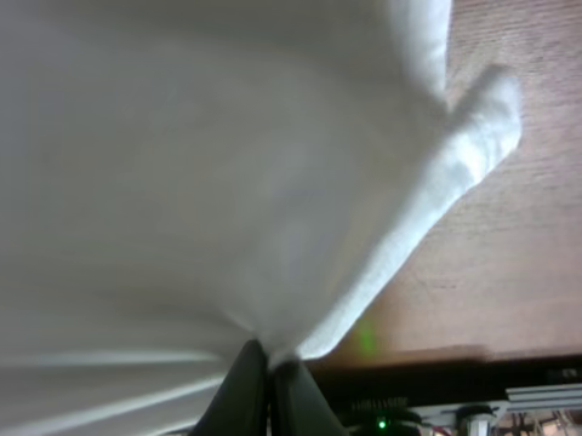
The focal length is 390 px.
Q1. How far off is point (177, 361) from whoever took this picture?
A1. 260mm

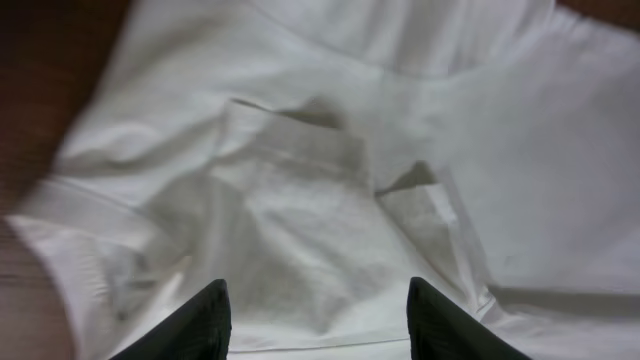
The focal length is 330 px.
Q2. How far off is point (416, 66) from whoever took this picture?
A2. 178mm

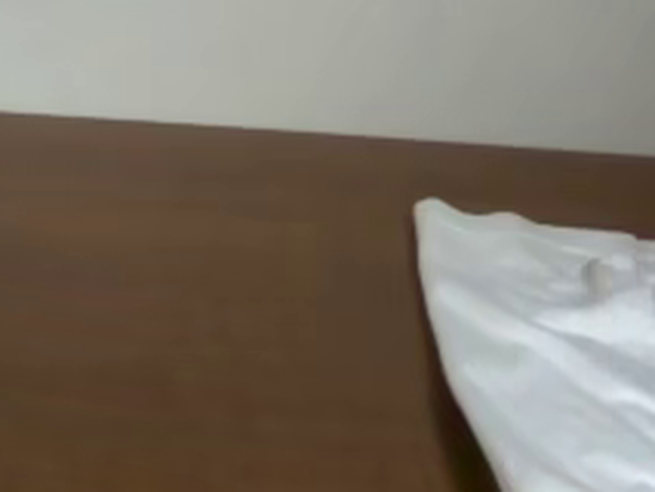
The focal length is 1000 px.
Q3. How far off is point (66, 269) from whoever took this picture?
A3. 460mm

